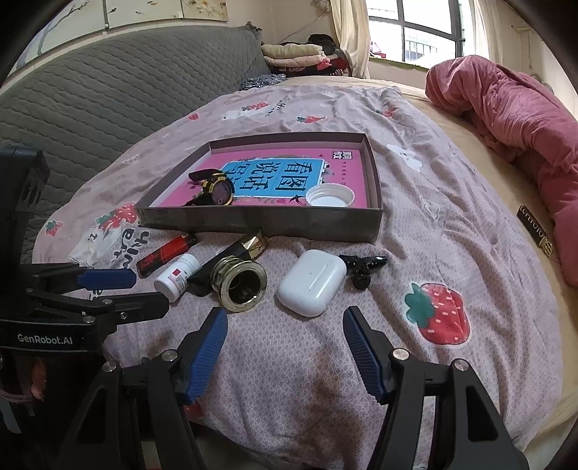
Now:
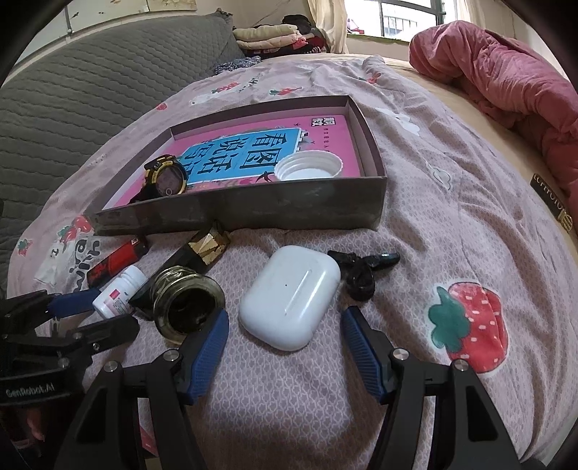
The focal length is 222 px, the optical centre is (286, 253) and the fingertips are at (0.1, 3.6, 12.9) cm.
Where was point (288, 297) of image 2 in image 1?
[311, 281]
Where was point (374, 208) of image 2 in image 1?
[373, 230]
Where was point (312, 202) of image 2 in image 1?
[330, 222]
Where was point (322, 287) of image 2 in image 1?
[333, 277]
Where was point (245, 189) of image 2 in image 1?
[281, 208]
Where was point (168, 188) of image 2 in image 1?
[220, 198]
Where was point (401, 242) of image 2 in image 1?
[389, 252]
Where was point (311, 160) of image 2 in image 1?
[331, 191]
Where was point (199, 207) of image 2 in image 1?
[242, 216]
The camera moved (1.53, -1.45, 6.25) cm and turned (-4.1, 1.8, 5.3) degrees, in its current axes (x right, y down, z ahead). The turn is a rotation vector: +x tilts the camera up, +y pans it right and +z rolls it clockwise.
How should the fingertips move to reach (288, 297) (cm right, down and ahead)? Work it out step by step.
In image 1: (311, 281)
Lens distortion: small
With the camera's turn undone = (311, 281) rotated by (4.1, -1.8, -5.3) degrees = (306, 263)
Shift in y = 263 - 297 = -34 px
Pixels from centre = 263 - 253 = 10 px
Depth = (focal length × move down - pixels from centre × move ahead) / shift = (222 × (-1.45) - 10 × 6.25) / (-34) = (-321.9 - 62.5) / (-34) = -384.4 / (-34) = 11.3 cm
Right of the camera = (x - centre x) × depth / focal length = (288 - 286) × 11.3 / 222 = 0.1 cm
Down from the camera = (y - centre y) × depth / focal length = (297 - 253) × 11.3 / 222 = 2.2 cm
From the fingertips = (right, down, depth) - fingertips = (0.1, 2.2, 11.3) - (0.1, 3.6, 12.9) = (0.0, -1.4, -1.6) cm
Between the fingers? maybe
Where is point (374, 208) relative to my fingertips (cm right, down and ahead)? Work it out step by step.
In image 1: (373, 230)
Lens distortion: small
With the camera's turn undone = (373, 230) rotated by (4.1, -1.8, -5.3) degrees = (363, 207)
Shift in x = 363 - 374 = -11 px
Pixels from centre = 363 - 286 = 77 px
Depth = (focal length × move right - pixels from centre × move ahead) / shift = (222 × 1.53 - 77 × 6.25) / (-11) = (339.66 - 481.25) / (-11) = -141.59 / (-11) = 12.9 cm
Right of the camera ≈ 5.4 cm
Down from the camera ≈ -2.7 cm
From the fingertips = (right, down, depth) - fingertips = (5.4, -2.7, 12.9) - (0.1, 3.6, 12.9) = (5.3, -6.3, 0.0) cm
Between the fingers? no
